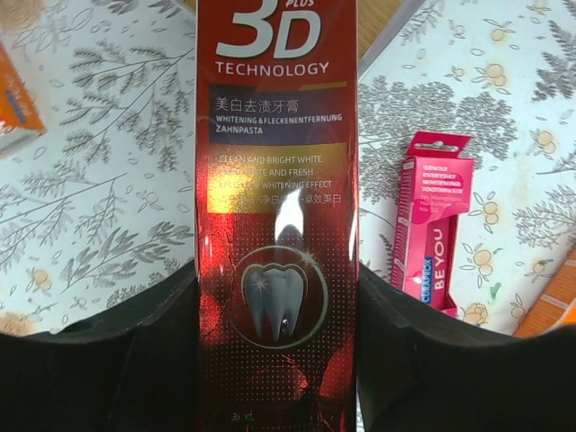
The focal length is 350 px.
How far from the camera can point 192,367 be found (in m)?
0.108

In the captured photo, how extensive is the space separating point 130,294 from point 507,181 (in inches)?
11.33

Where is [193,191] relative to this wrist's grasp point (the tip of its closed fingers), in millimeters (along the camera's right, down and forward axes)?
(-62, -38, 105)

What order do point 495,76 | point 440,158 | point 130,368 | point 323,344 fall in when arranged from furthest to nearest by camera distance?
point 495,76, point 440,158, point 323,344, point 130,368

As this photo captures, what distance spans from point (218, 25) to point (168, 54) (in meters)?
0.150

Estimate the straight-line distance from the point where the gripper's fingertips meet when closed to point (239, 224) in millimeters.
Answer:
44

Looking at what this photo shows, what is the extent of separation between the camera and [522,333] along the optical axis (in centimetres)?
25.3

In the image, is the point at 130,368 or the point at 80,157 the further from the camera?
the point at 80,157

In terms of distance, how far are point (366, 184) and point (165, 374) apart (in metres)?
0.201

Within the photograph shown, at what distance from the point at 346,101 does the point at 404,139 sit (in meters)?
0.152

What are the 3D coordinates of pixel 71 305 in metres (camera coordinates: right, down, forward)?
(-0.159, 0.066, 0.266)

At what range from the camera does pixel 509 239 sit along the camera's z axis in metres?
0.255

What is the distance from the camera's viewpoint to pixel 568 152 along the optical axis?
0.813 feet

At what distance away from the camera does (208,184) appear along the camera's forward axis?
0.368ft

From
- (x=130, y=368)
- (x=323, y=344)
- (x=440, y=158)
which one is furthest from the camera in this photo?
(x=440, y=158)

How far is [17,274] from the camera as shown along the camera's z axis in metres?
0.264

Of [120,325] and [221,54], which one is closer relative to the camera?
[120,325]

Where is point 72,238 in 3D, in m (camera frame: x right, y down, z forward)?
(-0.155, 0.014, 0.260)

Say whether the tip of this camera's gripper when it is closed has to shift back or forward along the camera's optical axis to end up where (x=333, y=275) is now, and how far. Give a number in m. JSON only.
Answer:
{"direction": "back", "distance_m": 0.040}

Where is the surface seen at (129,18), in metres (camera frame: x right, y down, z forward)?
(-0.106, -0.140, 0.243)

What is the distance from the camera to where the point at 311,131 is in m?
0.113

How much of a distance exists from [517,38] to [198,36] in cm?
23.6

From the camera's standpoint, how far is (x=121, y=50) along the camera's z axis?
0.245 meters

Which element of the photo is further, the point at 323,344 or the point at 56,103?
the point at 56,103

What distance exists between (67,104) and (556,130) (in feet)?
1.141

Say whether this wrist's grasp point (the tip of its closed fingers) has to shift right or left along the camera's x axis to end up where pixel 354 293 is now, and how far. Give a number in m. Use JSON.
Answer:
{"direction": "right", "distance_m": 0.024}

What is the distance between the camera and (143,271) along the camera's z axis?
0.262 m
